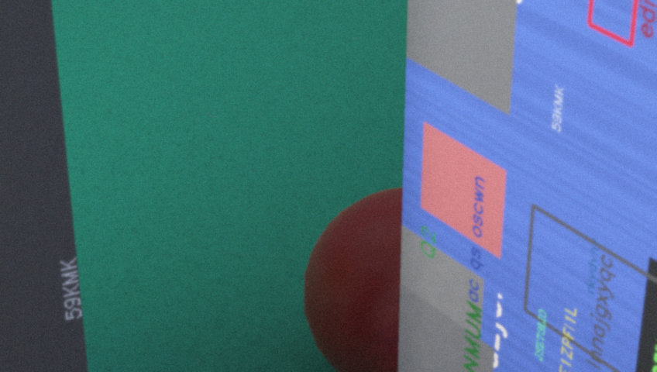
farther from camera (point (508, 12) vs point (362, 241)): point (362, 241)
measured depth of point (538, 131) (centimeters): 33
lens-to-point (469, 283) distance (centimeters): 37
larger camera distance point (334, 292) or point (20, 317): point (334, 292)
